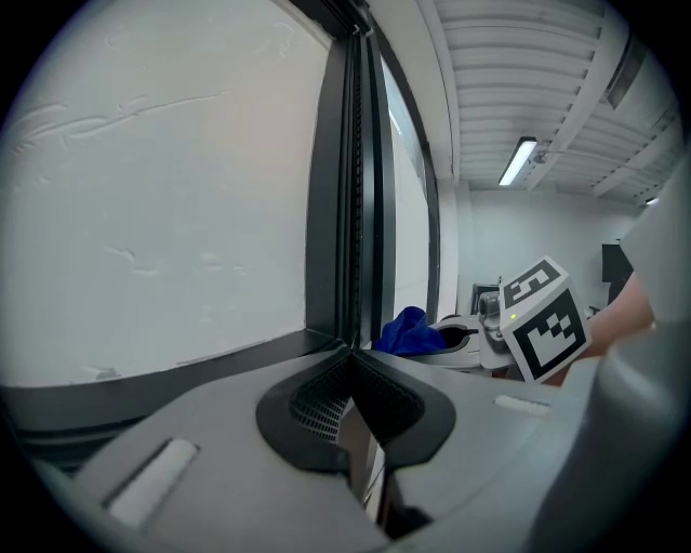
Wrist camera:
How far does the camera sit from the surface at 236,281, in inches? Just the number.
5.9
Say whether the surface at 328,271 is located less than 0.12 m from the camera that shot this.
No.
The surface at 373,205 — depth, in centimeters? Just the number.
21.5
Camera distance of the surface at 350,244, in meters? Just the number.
0.202
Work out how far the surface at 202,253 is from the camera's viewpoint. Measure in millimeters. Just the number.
121
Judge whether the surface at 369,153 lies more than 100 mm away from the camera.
Yes.
